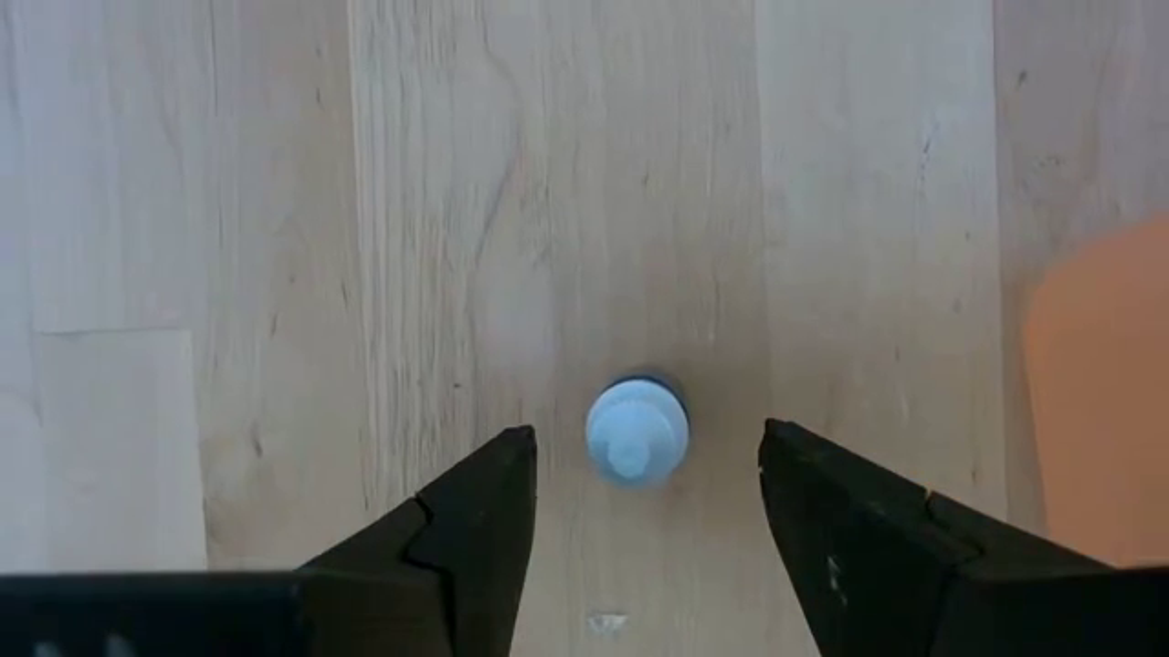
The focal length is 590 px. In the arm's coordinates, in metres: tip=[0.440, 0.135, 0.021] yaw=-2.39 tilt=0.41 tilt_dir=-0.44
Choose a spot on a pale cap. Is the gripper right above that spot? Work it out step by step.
Pale cap: at (636, 435)
Spot straight below the gripper: (644, 437)
Gap right in the picture ≈ 0.001 m
Gap up in the picture ≈ 0.004 m
Picture right, in the arm's axes = (cos(yaw), sin(yaw)) = (cos(-2.39), sin(-2.39)) = (-0.731, -0.683)
Picture up, in the arm's axes = (-sin(yaw), cos(yaw)) = (0.683, -0.731)
Move = gap right × picture right + gap up × picture up = 0.001 × (-0.731, -0.683) + 0.004 × (0.683, -0.731) = (0.002, -0.004) m
New position = tip + move = (0.440, 0.135) + (0.002, -0.004) = (0.442, 0.131) m
Distance to move = √(0.002² + (-0.004)²) = 0.004 m
Lined up (within 0.02 m)? 0.004 < 0.02, so yes
